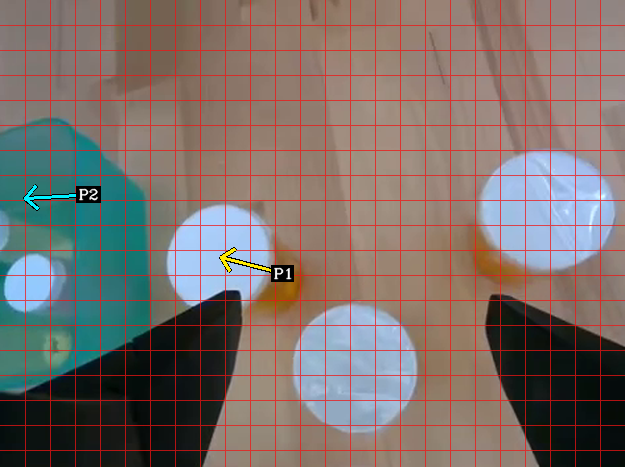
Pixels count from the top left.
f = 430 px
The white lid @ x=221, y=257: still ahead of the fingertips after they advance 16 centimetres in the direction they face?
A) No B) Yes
A)
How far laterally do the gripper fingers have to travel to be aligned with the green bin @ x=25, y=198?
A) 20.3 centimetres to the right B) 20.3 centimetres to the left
B)
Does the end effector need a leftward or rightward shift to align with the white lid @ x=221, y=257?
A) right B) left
B)
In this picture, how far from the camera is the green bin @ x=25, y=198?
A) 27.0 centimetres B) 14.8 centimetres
A)
